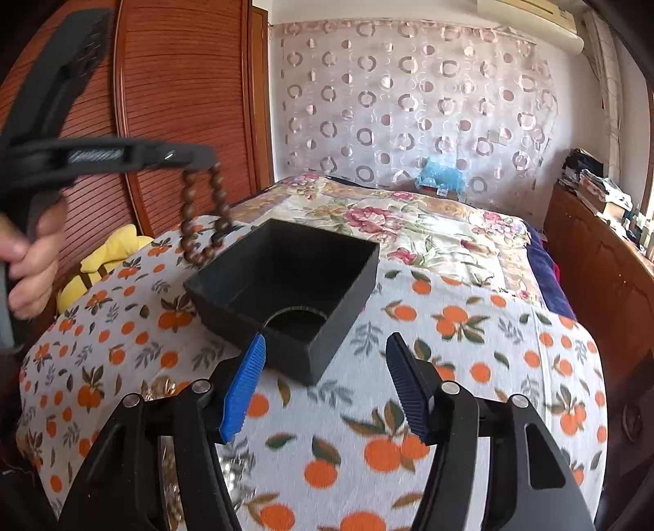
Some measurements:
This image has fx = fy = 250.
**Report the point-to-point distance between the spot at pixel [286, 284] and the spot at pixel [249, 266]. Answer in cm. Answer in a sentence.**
The distance from the spot at pixel [286, 284] to the spot at pixel [249, 266] is 4.5 centimetres.

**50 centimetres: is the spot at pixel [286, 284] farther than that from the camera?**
No

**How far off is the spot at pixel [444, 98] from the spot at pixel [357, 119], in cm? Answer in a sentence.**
From the spot at pixel [357, 119] to the spot at pixel [444, 98] it is 72.3 centimetres.

